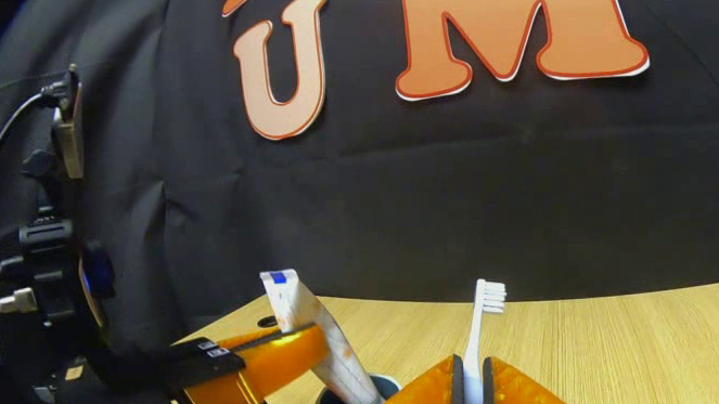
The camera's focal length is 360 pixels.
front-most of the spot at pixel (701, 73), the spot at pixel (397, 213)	spot at pixel (701, 73)
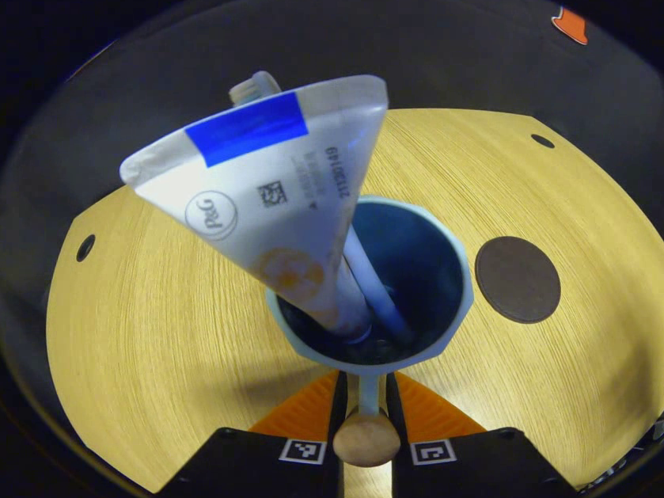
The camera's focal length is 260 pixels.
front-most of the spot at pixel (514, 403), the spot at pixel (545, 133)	spot at pixel (514, 403)
